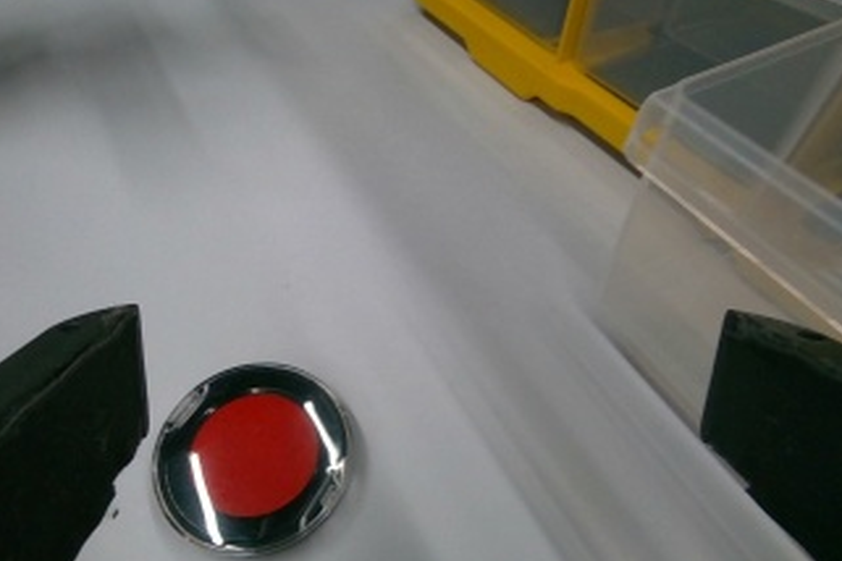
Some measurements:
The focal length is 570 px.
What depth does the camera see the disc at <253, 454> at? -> approx. 0.179m
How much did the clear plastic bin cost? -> I can't tell the clear plastic bin's price from the photo.
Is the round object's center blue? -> No, the round object's center is red.
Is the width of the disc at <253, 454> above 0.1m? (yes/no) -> no
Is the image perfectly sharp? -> No, the image looks somewhat soft and blurry.
